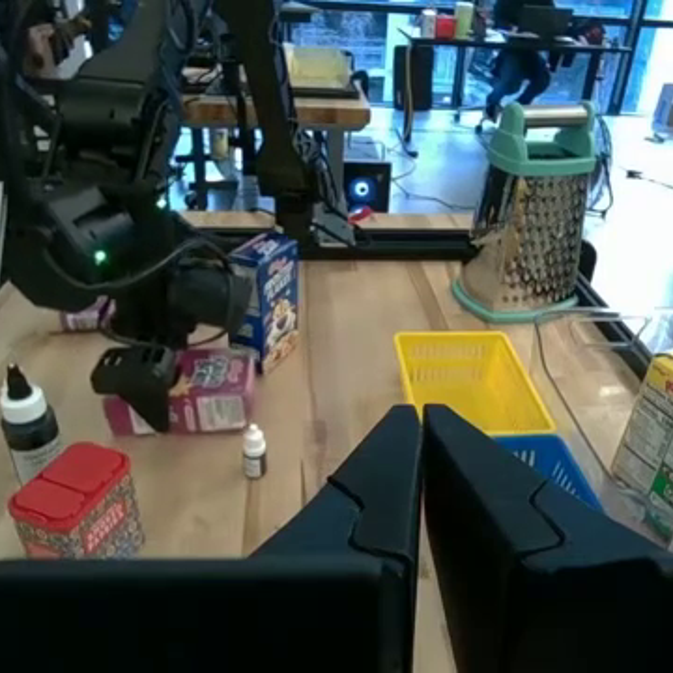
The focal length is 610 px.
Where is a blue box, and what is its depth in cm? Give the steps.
Location: (262, 258)
Opposite edges: (264, 234), (264, 372)
Size in pixels = 372 - 234 = 138 px
Physical size ≈ 13.9 cm
Distance from the camera = focal length · physical size / size in pixels = 610 · 13.9 / 138 = 61.4 cm
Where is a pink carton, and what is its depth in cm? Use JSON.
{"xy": [214, 389], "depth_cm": 52.4}
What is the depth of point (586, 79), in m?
4.154
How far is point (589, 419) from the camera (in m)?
0.588
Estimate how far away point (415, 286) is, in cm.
80.1
